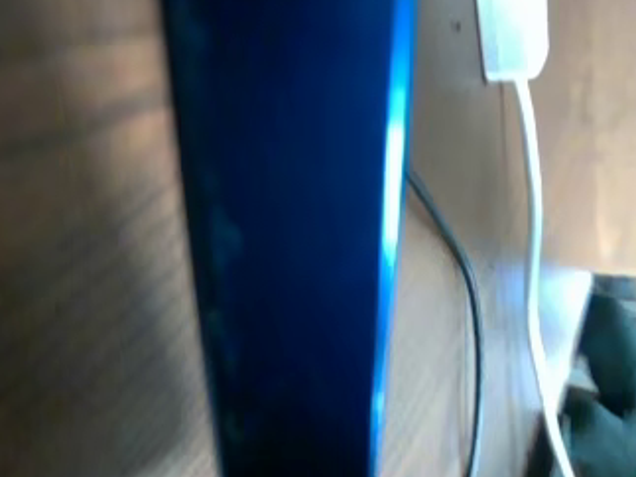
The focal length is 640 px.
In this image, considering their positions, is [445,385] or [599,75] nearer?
[445,385]

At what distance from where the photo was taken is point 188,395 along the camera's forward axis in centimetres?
15.0

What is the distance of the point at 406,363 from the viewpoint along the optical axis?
0.27 m

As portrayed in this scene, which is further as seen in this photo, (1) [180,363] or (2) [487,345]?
(2) [487,345]

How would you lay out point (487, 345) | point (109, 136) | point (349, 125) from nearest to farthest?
point (349, 125) → point (109, 136) → point (487, 345)

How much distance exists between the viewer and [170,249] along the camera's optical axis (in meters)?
0.14

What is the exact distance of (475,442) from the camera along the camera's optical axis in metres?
0.37

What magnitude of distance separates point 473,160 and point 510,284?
0.13 metres

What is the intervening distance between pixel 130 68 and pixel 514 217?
13.81 inches

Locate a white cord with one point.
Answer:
(532, 308)

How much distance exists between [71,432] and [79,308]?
24 millimetres

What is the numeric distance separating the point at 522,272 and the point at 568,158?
0.22 metres

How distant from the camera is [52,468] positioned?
117 millimetres

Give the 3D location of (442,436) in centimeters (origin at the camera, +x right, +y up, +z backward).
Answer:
(6.2, -10.0, -31.7)

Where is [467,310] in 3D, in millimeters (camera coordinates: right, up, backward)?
(82, -40, -352)

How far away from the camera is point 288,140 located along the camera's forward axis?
4.8 centimetres

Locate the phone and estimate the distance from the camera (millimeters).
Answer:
(290, 274), 52 millimeters

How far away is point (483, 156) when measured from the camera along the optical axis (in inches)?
14.53

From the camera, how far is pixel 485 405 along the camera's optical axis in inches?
15.27
